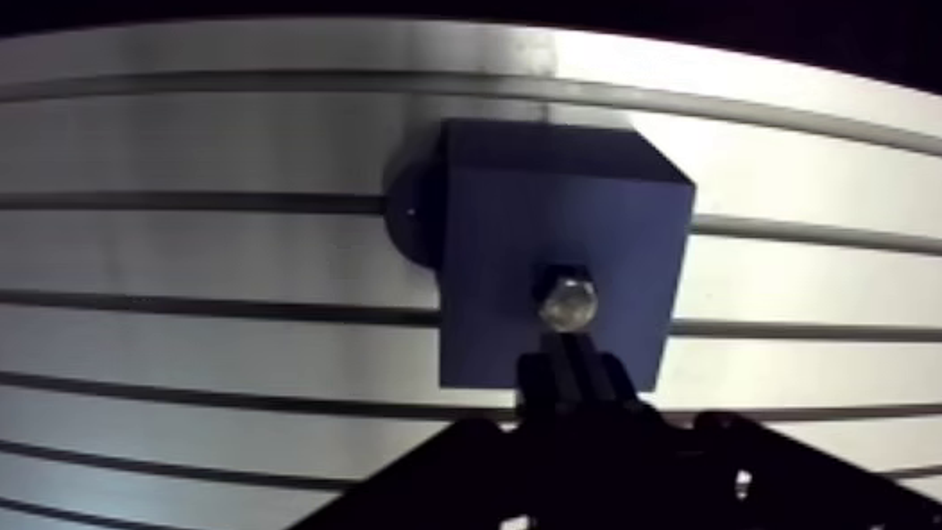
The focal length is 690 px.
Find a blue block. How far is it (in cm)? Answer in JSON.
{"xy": [572, 196], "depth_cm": 19.6}
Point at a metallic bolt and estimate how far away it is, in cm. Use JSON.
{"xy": [572, 301], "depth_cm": 19.9}
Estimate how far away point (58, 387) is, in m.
0.315
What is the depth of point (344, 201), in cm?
27.7
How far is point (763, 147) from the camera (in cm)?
25.8
